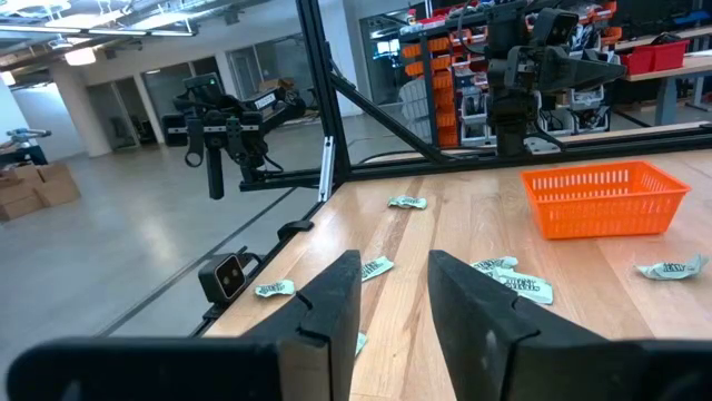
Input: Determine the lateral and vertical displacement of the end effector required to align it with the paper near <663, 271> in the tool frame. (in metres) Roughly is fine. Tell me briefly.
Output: Move 0.27 m to the right and 0.12 m down.
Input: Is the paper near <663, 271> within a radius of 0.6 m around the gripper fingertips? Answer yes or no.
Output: yes
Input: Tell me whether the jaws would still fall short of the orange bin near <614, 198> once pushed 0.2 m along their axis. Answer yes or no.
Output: yes
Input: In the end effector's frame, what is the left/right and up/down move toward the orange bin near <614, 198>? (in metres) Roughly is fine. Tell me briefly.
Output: You'd move 0.27 m to the right and 0.08 m down.
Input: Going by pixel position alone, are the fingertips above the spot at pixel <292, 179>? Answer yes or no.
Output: No.
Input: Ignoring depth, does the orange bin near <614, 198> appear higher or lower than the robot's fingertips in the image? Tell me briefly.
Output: The orange bin near <614, 198> is higher in the image.
